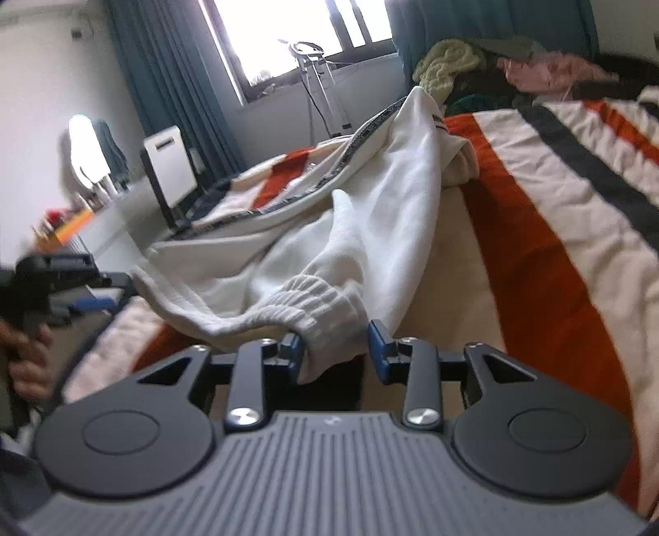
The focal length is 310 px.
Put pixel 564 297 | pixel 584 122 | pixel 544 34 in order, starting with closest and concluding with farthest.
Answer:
pixel 564 297 < pixel 584 122 < pixel 544 34

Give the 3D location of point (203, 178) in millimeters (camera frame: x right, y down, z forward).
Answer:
(-925, -555, 1946)

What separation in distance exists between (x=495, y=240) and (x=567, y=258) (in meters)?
0.086

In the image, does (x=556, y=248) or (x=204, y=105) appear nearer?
(x=556, y=248)

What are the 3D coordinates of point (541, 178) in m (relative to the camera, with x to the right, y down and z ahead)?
(0.304, -0.119, 0.375)

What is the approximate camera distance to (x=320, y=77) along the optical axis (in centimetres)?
160.8

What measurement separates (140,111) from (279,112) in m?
1.097

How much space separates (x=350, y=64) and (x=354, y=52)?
84 millimetres

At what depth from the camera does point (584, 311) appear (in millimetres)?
189

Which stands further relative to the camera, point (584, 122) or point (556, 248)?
point (584, 122)

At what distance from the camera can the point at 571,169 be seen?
373mm

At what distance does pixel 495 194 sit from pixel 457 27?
5.100ft

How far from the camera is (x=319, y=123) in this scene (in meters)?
1.742

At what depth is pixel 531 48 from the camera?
1.050 metres

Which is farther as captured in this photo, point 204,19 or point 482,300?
point 204,19

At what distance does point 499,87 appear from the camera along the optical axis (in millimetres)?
1098

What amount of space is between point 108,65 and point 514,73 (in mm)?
2608

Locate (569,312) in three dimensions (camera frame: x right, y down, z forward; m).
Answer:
(0.188, 0.044, 0.196)

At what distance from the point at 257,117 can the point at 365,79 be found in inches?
29.24

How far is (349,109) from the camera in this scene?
5.632 ft

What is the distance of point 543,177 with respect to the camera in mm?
376

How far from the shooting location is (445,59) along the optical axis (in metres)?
1.233

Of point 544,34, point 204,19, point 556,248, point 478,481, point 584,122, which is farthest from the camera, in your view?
point 204,19
